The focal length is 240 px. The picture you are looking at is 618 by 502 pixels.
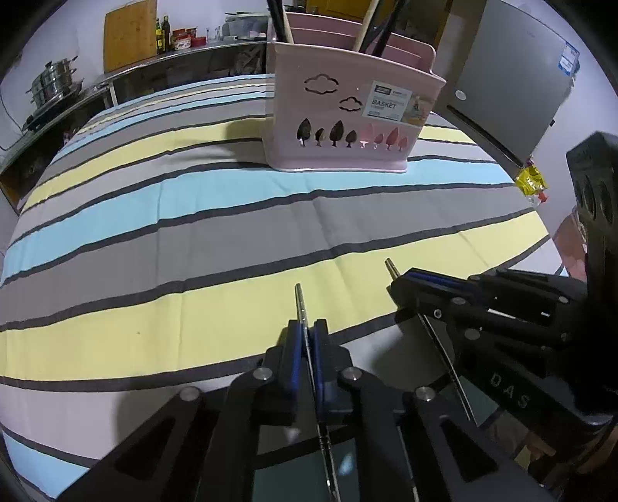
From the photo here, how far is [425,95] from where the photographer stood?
142 millimetres

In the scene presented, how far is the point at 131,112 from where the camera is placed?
0.251m

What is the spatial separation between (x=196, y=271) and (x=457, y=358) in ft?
0.467

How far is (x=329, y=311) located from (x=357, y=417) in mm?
72

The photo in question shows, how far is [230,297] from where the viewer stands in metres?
0.127

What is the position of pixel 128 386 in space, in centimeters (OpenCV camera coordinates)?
(-9.6, 6.6, 9.0)

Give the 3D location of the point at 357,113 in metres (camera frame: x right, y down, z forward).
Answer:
(0.040, -0.119, 0.155)

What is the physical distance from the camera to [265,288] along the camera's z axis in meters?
0.133

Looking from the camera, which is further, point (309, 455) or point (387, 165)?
point (387, 165)

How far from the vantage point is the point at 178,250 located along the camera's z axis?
0.136 meters

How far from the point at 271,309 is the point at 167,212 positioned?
0.106 meters

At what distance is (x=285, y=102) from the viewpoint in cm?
14.0

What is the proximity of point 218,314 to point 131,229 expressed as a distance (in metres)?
0.097

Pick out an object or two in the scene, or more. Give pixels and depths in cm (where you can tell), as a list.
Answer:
- metal chopstick (300, 301): 13.2 cm
- steel pot (50, 85)
- striped tablecloth (192, 239): 14.1 cm
- grey fridge (513, 85)
- pink chopstick basket (347, 115): 15.7 cm

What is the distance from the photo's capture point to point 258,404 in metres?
0.068

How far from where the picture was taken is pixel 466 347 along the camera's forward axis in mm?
73

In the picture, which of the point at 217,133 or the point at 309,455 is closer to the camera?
the point at 309,455

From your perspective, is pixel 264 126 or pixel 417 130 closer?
pixel 417 130
